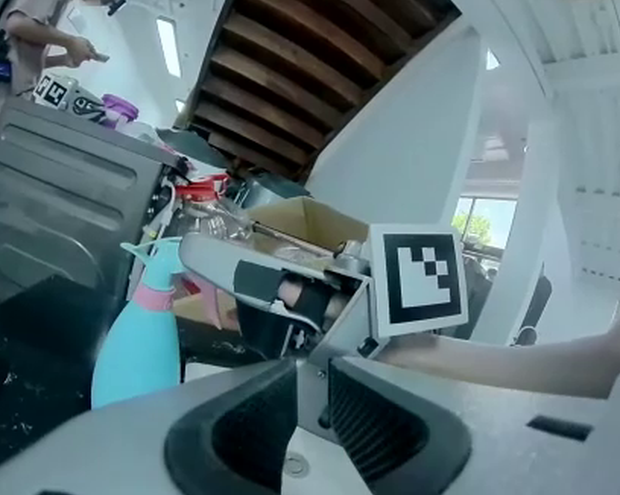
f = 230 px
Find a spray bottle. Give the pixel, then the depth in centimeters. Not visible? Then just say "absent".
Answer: column 137, row 354, 12.8 cm
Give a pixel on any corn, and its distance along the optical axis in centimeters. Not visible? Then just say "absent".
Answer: absent
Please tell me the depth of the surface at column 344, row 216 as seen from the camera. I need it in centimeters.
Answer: approx. 70.1 cm
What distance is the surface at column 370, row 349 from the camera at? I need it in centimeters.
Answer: approx. 12.1 cm
